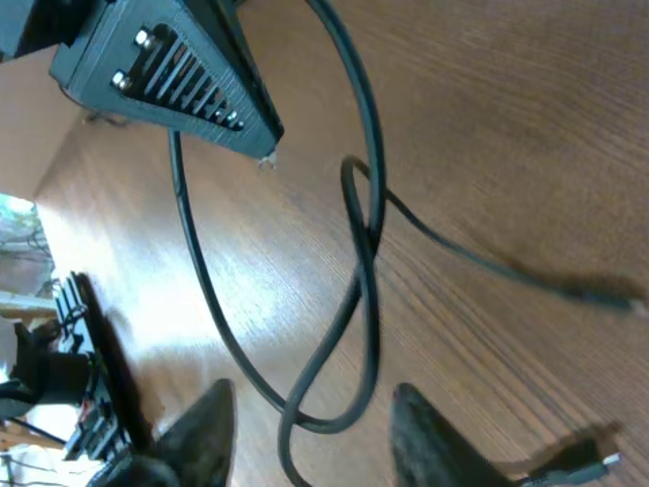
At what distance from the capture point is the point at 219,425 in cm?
7.9

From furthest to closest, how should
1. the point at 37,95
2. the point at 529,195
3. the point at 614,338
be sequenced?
the point at 37,95 > the point at 529,195 > the point at 614,338

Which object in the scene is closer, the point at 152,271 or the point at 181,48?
the point at 181,48

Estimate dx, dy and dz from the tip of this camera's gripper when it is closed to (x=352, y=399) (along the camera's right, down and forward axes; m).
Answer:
(0.024, 0.093, 0.263)

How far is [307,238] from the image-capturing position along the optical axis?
0.431 meters

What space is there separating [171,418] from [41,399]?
14.8 centimetres

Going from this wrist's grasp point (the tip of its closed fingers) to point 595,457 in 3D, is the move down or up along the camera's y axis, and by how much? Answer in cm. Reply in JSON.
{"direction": "down", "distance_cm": 9.0}

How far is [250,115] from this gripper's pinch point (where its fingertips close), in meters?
0.122

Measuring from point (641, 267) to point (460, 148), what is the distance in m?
0.154

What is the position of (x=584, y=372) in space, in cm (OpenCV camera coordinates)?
(16.0, 7.9, 27.0)

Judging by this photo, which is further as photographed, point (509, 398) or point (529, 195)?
point (529, 195)

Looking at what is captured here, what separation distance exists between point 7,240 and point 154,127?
217.7 cm

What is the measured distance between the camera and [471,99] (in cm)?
36.6

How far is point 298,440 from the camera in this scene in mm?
378

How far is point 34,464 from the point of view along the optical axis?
2.236 m

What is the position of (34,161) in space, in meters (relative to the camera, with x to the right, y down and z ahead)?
(-0.600, -0.169, 0.890)

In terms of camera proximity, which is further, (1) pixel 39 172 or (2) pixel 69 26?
(1) pixel 39 172

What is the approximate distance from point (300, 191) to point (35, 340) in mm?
351

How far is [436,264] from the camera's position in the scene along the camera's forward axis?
1.135ft

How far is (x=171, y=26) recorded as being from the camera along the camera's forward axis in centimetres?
15.0

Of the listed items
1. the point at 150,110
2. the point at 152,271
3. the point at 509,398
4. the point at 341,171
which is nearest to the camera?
the point at 150,110

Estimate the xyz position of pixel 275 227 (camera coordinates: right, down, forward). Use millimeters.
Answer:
(-52, -16, 463)

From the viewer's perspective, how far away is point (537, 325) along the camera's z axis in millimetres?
293

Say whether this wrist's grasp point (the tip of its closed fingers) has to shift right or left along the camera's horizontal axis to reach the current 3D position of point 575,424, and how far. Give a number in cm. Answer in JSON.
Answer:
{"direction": "right", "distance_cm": 15.4}

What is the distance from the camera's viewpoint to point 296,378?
39.6cm

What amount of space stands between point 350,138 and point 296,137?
7.4 cm

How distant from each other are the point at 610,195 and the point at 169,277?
471 mm
